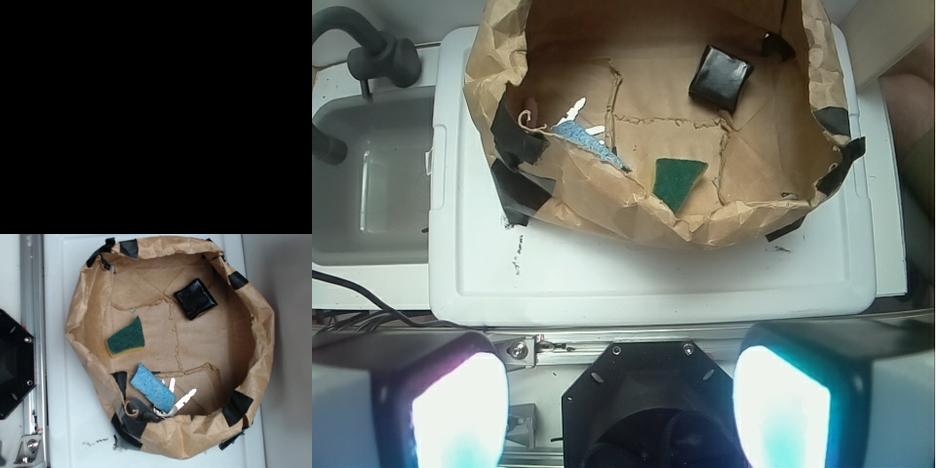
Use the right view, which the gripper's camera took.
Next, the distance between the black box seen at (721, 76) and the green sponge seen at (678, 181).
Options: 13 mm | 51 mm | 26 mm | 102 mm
102 mm
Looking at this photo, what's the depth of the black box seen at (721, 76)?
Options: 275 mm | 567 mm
275 mm
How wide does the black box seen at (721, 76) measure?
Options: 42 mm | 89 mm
42 mm
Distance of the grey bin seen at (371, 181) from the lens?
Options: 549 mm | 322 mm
322 mm
